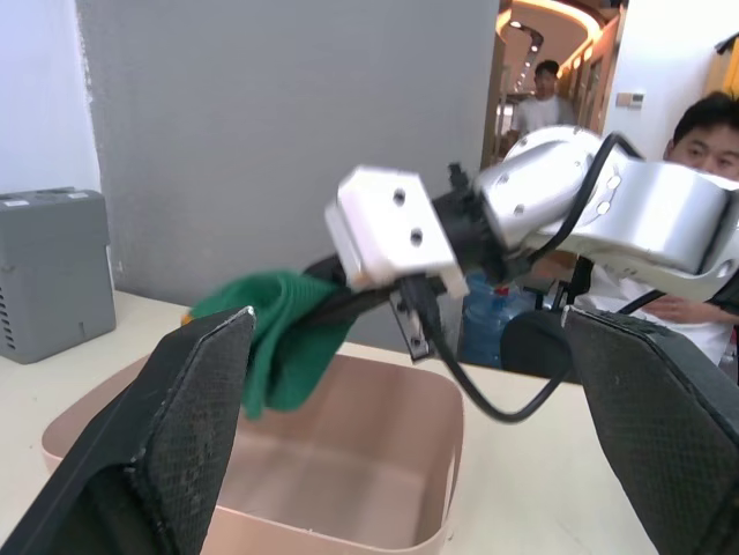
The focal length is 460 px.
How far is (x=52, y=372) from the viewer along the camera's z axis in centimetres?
50.0

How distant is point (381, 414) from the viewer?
36.5 centimetres

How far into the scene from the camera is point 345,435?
37.7 centimetres

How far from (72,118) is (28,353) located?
33.1cm

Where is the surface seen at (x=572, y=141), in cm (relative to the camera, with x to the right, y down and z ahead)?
(10.5, -6.9, 23.6)

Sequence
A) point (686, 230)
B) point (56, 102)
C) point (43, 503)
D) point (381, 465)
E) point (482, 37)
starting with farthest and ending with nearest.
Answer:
1. point (56, 102)
2. point (482, 37)
3. point (381, 465)
4. point (686, 230)
5. point (43, 503)

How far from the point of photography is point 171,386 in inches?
2.55

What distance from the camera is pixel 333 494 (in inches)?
13.55

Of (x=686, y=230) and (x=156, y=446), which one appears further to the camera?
(x=686, y=230)

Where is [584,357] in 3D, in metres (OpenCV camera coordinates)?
(0.045, 0.017, 0.095)

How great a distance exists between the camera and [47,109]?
598mm

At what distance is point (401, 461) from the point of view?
0.36 meters

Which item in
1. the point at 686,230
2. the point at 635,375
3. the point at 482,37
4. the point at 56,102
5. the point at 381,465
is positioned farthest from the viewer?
the point at 56,102

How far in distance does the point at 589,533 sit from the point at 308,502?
0.21m

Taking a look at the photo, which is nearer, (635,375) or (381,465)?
(635,375)

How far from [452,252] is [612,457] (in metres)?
0.15

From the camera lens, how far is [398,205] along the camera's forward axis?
0.20 meters

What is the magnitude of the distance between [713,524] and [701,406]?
0.052 ft

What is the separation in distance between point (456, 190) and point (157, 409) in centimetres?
20.3

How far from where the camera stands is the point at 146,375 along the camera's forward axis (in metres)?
0.07

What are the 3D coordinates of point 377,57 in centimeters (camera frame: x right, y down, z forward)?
(0.9, -25.3, 53.2)

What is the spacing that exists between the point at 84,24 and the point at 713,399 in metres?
0.79

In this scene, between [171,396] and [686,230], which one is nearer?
[171,396]
